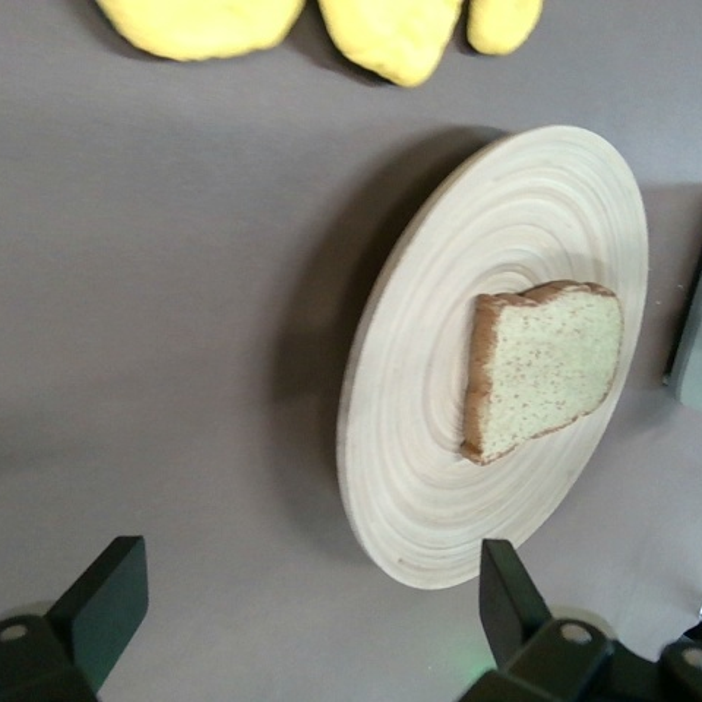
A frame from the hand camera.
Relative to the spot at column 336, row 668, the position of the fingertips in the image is higher.
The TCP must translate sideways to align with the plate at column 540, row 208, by 12 cm right.
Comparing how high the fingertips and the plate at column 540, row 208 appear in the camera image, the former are lower.
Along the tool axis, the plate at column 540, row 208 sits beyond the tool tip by 19 cm.
